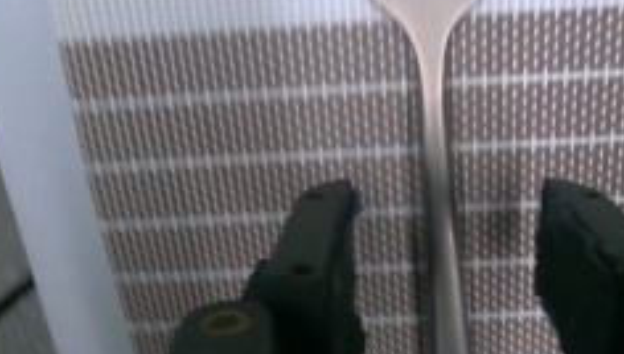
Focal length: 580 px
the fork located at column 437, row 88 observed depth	10.8 cm.
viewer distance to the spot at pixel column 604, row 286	6.7 cm.
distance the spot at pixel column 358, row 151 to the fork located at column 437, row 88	2.1 cm.
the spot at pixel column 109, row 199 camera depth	13.0 cm.
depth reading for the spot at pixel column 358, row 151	11.7 cm.
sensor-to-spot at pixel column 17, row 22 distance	12.0 cm.
